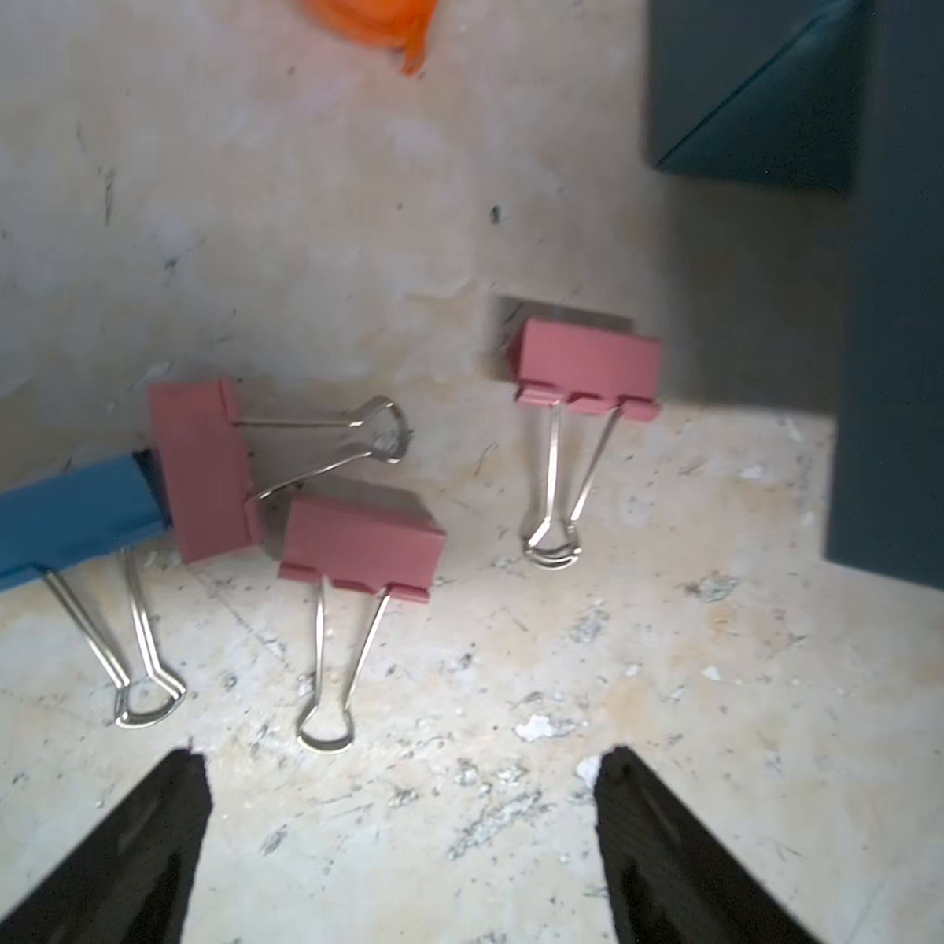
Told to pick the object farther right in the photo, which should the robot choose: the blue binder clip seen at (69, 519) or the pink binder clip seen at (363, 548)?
the pink binder clip
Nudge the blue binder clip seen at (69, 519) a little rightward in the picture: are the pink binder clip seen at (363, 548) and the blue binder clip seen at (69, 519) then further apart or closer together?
closer together
